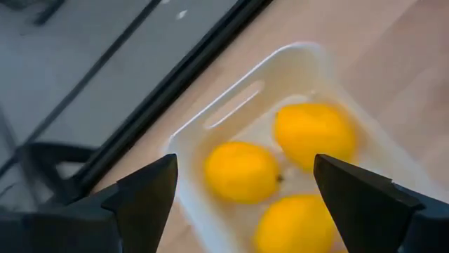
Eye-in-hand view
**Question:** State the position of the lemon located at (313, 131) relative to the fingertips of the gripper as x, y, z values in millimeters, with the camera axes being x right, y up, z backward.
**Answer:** 54, 18, -56

